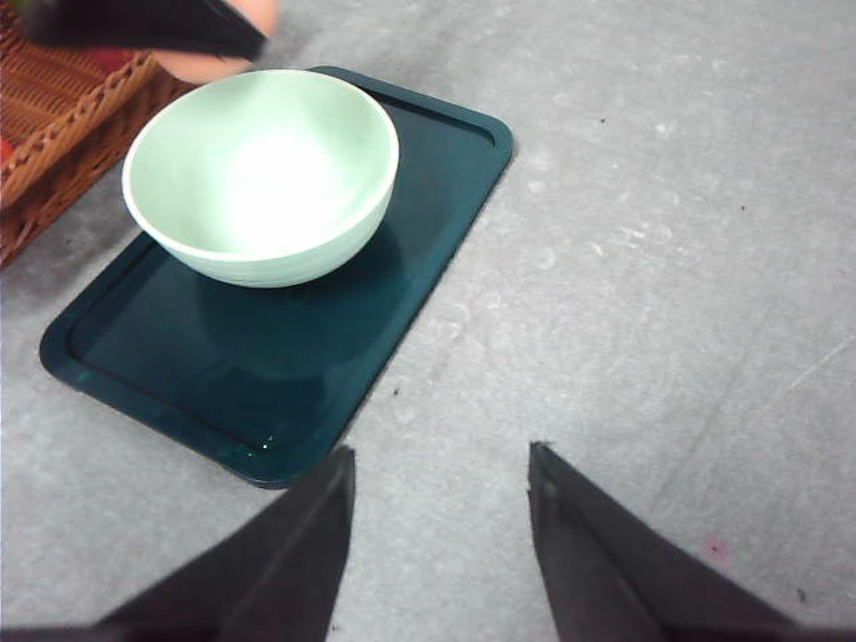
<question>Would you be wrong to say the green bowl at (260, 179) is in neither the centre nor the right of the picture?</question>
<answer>No</answer>
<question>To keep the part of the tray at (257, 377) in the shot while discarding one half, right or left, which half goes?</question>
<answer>Right</answer>
